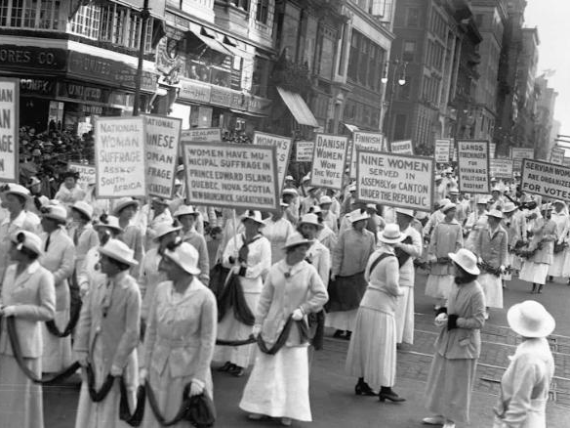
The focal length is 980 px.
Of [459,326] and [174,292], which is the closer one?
[174,292]

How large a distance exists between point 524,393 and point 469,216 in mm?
17444

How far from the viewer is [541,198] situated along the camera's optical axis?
32945 millimetres

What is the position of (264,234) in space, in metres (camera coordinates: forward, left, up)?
(12.61, 0.27, -0.26)

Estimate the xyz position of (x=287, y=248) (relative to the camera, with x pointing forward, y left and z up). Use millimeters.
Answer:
(8881, -22, -315)

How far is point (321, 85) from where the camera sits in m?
56.2

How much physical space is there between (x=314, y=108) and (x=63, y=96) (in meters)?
25.2

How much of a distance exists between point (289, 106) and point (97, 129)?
37.3 meters

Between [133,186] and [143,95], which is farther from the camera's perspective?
[143,95]

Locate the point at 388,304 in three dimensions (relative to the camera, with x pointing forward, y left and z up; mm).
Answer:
(10357, -1097, -954)

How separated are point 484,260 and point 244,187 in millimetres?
6868

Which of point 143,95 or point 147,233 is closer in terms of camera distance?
point 147,233

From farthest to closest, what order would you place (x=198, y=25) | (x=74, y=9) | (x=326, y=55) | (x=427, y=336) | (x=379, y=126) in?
(x=379, y=126)
(x=326, y=55)
(x=198, y=25)
(x=74, y=9)
(x=427, y=336)

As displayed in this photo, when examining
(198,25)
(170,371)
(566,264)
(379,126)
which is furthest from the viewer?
(379,126)

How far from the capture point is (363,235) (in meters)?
12.5

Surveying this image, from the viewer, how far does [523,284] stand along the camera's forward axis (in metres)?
23.3

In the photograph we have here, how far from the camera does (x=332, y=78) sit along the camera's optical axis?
191 ft

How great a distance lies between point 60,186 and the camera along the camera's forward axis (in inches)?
683

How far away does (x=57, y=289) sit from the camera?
9289mm

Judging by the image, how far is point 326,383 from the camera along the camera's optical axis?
36.0ft

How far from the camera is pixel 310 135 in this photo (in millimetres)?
53426

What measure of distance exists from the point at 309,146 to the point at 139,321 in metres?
19.9

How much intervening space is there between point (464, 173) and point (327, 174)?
2895mm
